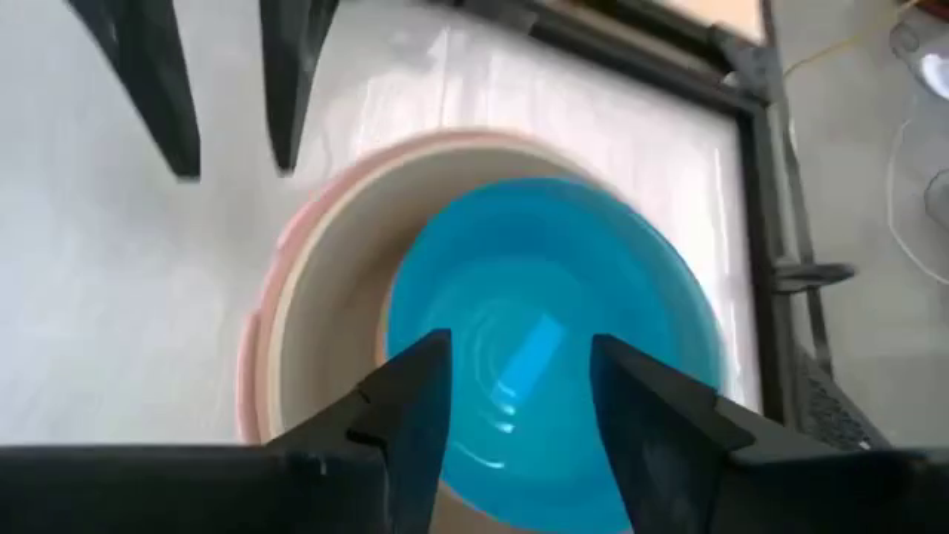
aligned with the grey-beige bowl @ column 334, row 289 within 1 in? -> No.
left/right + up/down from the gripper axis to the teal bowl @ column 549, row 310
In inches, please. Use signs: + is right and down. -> 0.9, 1.5
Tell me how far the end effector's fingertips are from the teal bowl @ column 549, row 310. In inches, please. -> 4.4
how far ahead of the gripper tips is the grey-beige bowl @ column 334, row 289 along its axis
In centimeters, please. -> 7.5
